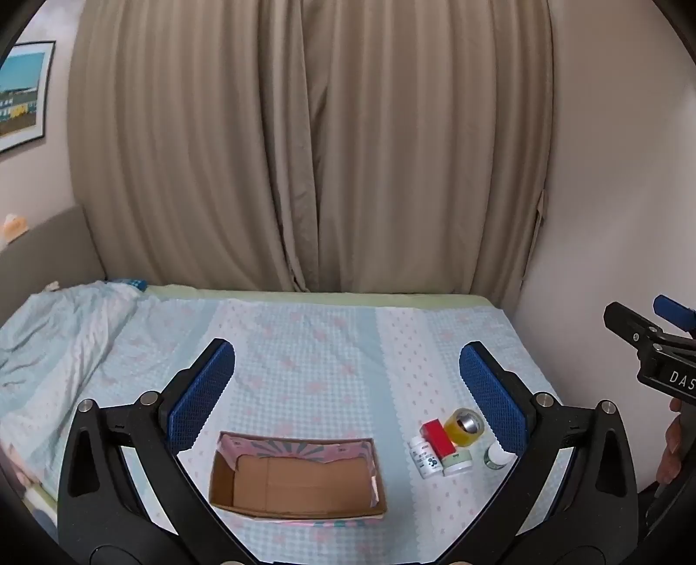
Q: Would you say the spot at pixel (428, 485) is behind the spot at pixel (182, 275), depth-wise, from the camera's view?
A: no
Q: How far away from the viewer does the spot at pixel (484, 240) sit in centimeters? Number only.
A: 103.2
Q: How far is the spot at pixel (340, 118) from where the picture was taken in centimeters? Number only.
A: 75.9
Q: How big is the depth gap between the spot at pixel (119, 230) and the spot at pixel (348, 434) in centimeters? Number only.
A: 24.9
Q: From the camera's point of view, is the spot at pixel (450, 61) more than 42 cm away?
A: yes
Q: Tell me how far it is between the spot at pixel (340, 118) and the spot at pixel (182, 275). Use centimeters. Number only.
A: 86.0
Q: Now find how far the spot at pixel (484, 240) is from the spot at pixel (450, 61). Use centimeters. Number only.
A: 73.1
